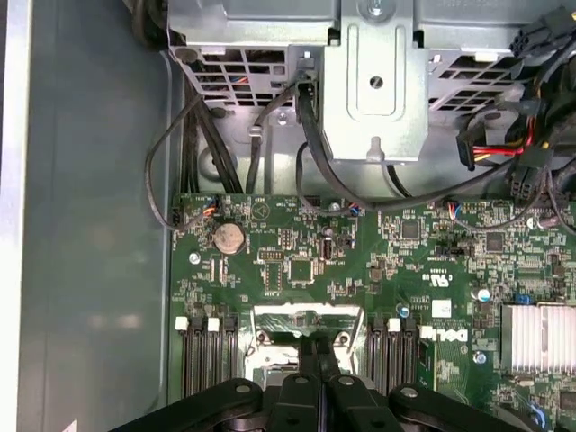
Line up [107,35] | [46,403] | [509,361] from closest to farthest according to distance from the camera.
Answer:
1. [46,403]
2. [107,35]
3. [509,361]

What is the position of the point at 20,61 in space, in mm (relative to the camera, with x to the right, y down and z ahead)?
(-83, -50, 110)

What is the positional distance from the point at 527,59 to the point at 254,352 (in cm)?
23.1

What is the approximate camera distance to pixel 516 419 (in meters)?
0.203

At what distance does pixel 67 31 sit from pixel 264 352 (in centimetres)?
20.0

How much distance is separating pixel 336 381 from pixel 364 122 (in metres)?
0.111

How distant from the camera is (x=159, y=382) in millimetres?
236

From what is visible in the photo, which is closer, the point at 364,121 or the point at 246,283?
the point at 364,121

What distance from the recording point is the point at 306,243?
0.246 meters

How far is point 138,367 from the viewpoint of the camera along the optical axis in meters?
0.202

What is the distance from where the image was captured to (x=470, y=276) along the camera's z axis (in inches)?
9.66

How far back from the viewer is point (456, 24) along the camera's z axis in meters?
0.167

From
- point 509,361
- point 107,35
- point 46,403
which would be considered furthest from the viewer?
point 509,361

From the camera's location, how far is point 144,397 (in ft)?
0.692

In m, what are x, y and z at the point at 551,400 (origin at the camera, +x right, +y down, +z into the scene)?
(0.183, 0.123, 0.244)

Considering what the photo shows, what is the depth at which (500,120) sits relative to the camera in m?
0.261

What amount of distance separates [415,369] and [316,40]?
211 millimetres

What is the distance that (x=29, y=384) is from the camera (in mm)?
115

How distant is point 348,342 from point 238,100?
18.1 cm

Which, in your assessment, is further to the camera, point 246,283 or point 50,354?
point 246,283

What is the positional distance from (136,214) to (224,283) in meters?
0.078

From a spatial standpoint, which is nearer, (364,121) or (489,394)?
(364,121)

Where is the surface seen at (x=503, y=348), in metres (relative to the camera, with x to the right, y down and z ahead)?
(0.148, 0.086, 0.240)
